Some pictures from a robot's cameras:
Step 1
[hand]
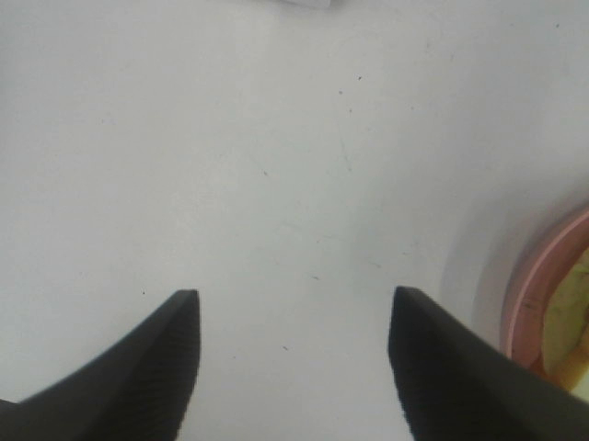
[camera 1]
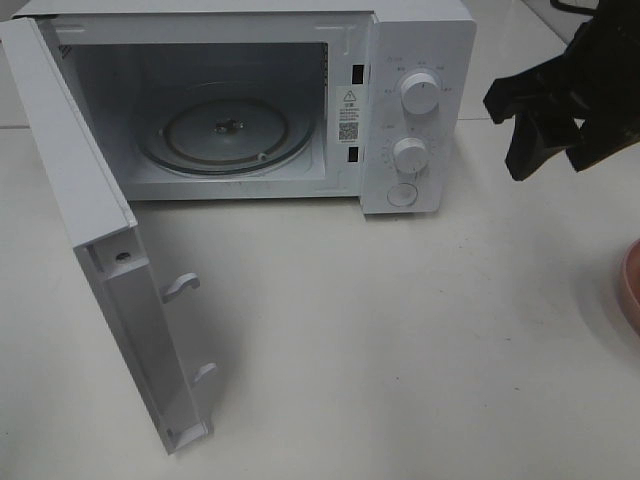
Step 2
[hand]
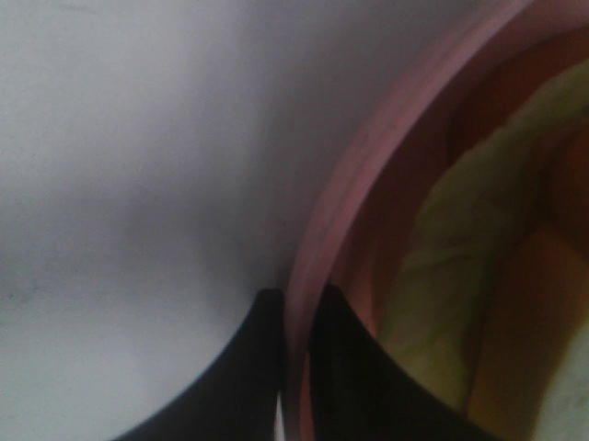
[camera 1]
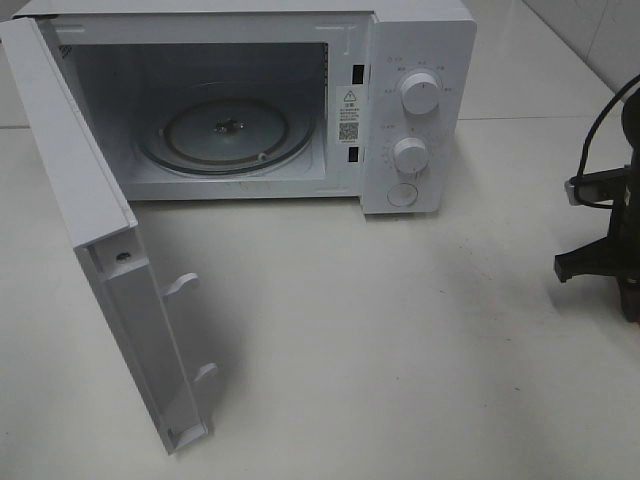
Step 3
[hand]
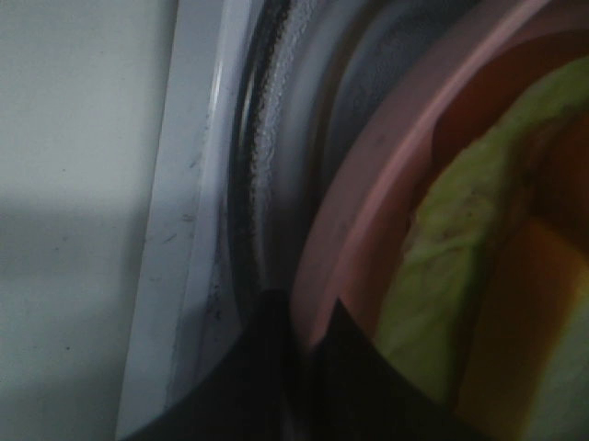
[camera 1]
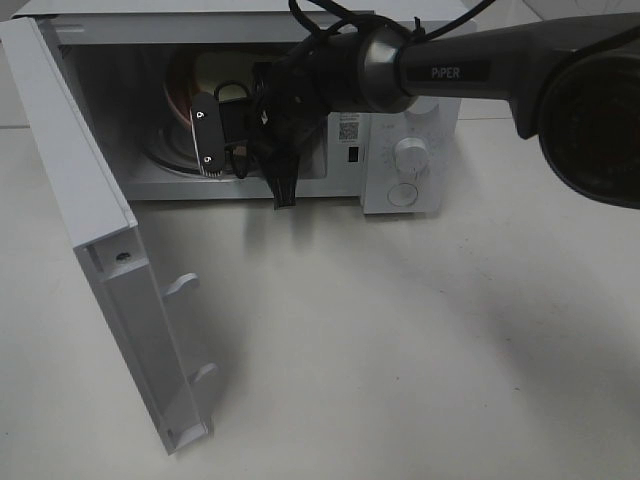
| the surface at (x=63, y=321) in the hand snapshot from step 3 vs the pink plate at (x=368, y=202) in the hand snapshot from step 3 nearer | pink plate at (x=368, y=202) in the hand snapshot from step 3 |
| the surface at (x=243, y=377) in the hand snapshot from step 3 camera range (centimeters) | 7.7 |
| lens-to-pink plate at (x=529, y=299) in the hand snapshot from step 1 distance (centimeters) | 31.6 |
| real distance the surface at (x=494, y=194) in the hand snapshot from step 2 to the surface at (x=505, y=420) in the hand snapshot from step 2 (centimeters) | 4.9 |
